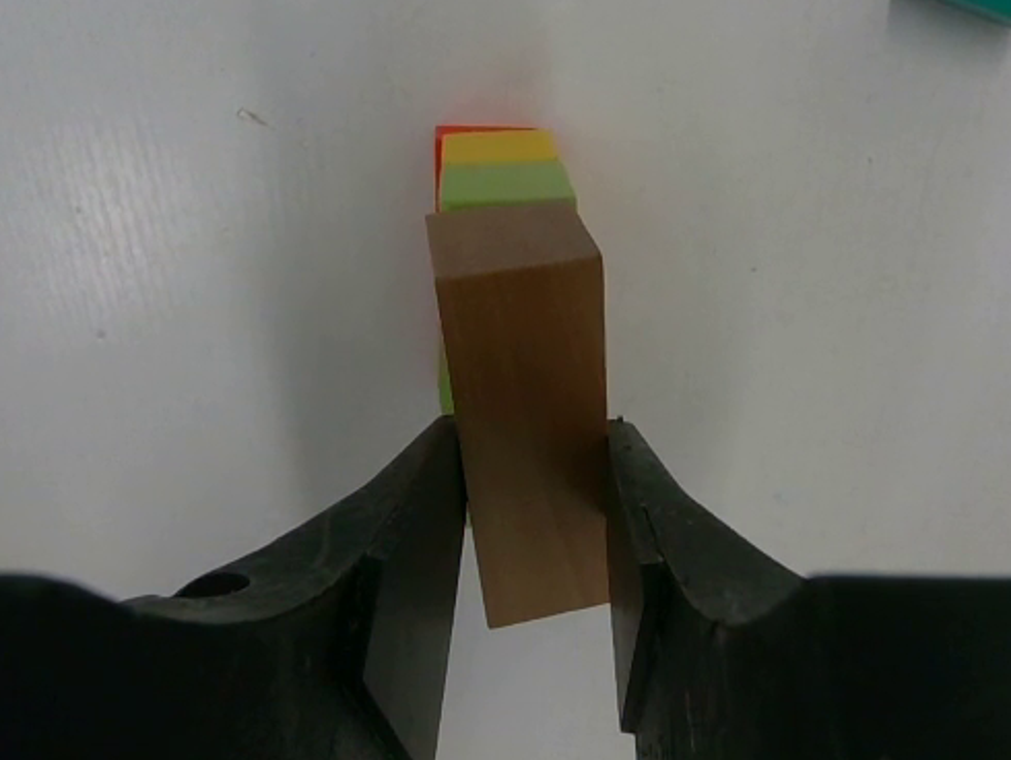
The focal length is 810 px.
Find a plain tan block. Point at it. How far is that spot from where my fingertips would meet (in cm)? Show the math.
Where the fingertips would meet: pixel (535, 437), depth ≈ 14.9 cm
Plain tan block: pixel (518, 267), depth ≈ 11.8 cm
Forward = object depth - fingertip depth = 11.8 - 14.9 = -3.1 cm
Right of the fingertips ≈ -0.1 cm
Down from the fingertips ≈ -2.9 cm
Total distance = sqrt(forward^2 + right^2 + down^2) = sqrt((-3.1)^2 + (-0.1)^2 + (-2.9)^2) = 4.2 cm
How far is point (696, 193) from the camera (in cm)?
21.3
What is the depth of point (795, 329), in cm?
23.7
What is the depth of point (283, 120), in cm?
19.1
